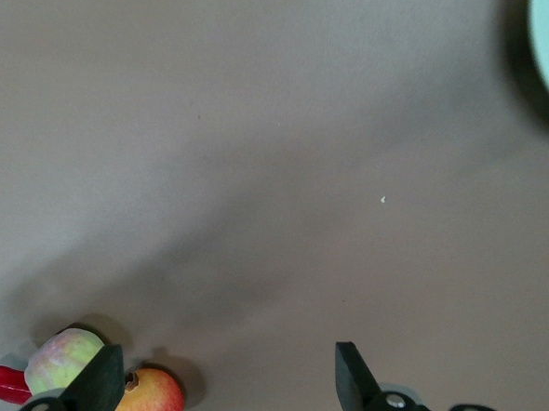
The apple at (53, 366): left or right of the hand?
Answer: That's left.
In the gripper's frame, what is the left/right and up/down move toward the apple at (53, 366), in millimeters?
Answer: Shift 177 millimeters to the left and 100 millimeters down.
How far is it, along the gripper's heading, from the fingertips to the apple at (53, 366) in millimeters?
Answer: Approximately 165 millimeters.
